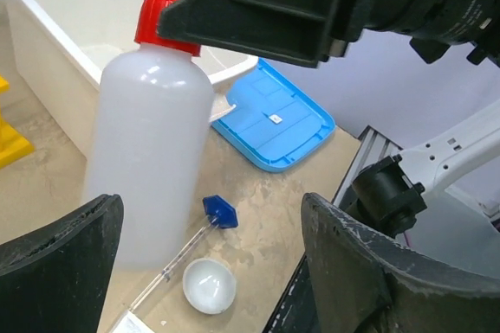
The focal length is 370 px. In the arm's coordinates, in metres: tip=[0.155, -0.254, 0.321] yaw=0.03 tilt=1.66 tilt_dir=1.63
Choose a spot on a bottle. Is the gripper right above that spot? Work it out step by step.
Bottle: at (156, 92)
Spot straight below the gripper: below the image
Error right in the image ≈ -0.031 m
Error up in the image ≈ 0.050 m
Image right, in the arm's axes = (cos(yaw), sin(yaw)) = (cos(0.03), sin(0.03)) = (1.000, 0.030)
Image up, in the arm's axes = (-sin(yaw), cos(yaw)) = (-0.030, 1.000)
Move = error right × image right + error up × image up = -0.031 × (1.000, 0.030) + 0.050 × (-0.030, 1.000) = (-0.033, 0.049) m
Goal = tip + move = (0.155, -0.254) + (-0.033, 0.049) = (0.122, -0.205) m
Distance to move = √((-0.033)² + 0.049²) = 0.059 m
Lined up (within 0.02 m)? 0.059 ≥ 0.02, so no
